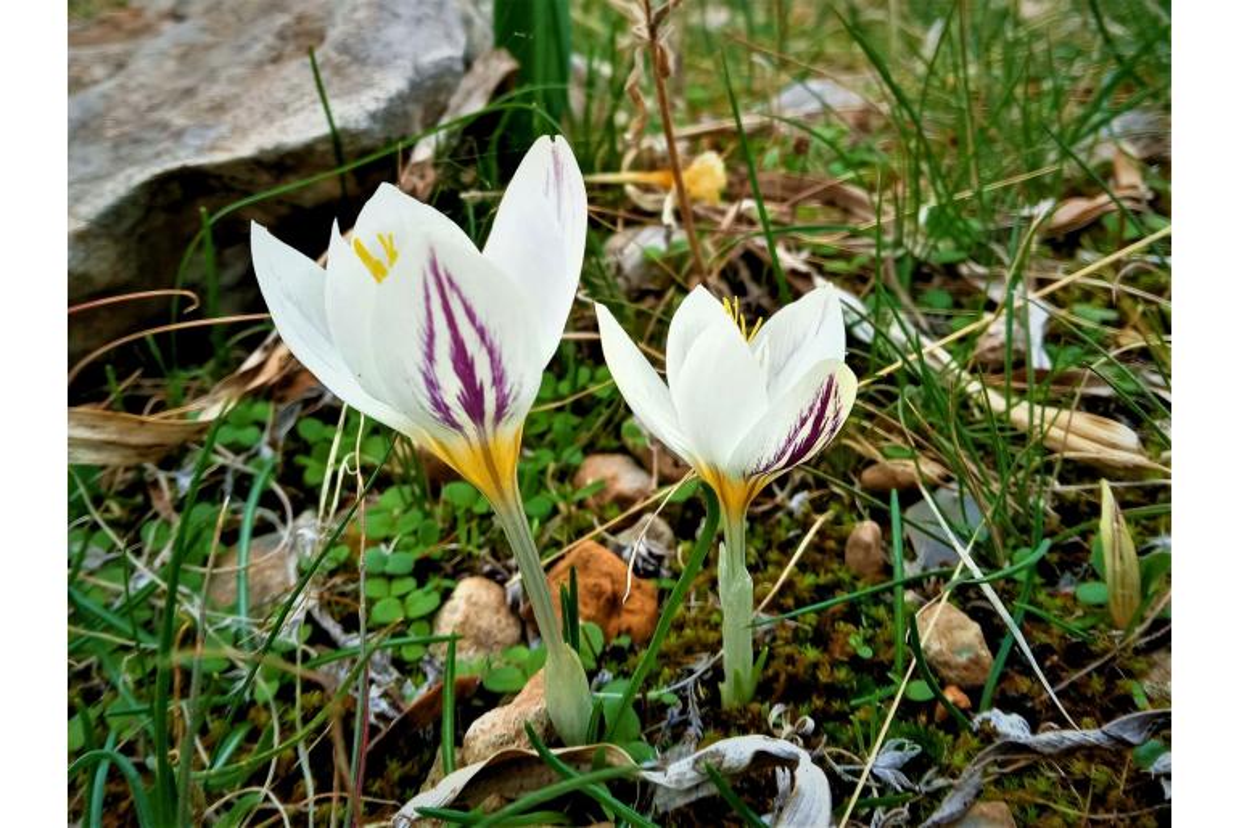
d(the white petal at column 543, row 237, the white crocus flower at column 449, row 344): 2.1 cm
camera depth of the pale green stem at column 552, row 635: 21.2 cm
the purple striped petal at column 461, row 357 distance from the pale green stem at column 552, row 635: 4.4 cm
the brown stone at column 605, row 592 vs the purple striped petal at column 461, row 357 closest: The purple striped petal
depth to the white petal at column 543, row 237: 20.1 cm
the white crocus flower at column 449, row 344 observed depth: 19.1 cm
